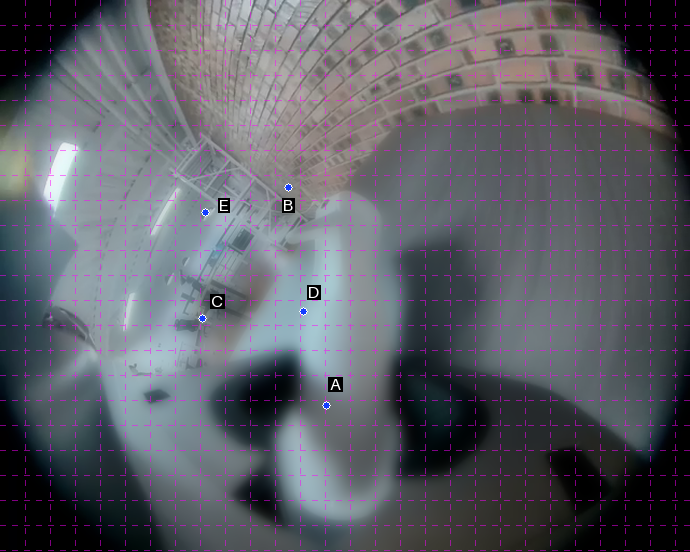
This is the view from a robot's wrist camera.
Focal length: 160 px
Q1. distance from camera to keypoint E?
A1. 3.37 m

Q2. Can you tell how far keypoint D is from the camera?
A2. 0.21 m

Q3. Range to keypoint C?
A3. 3.43 m

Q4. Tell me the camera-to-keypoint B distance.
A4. 1.60 m

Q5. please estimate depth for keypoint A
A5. 0.05 m

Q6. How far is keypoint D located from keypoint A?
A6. 0.17 m

